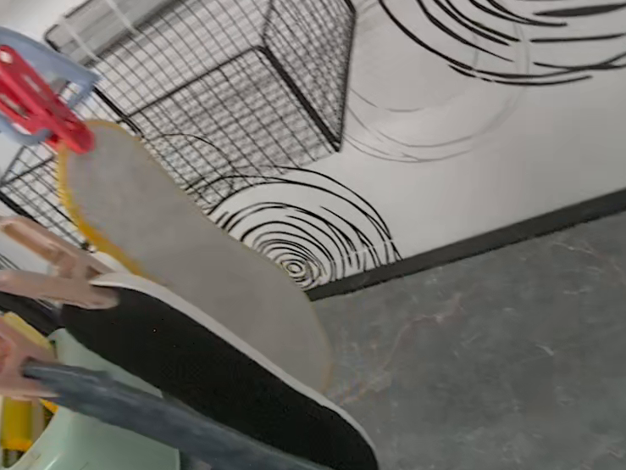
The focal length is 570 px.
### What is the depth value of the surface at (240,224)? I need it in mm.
Its depth is about 731 millimetres.

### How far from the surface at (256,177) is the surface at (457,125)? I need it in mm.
My estimate is 240 millimetres.

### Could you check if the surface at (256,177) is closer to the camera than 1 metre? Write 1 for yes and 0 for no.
1

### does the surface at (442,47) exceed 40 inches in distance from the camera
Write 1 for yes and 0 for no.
0

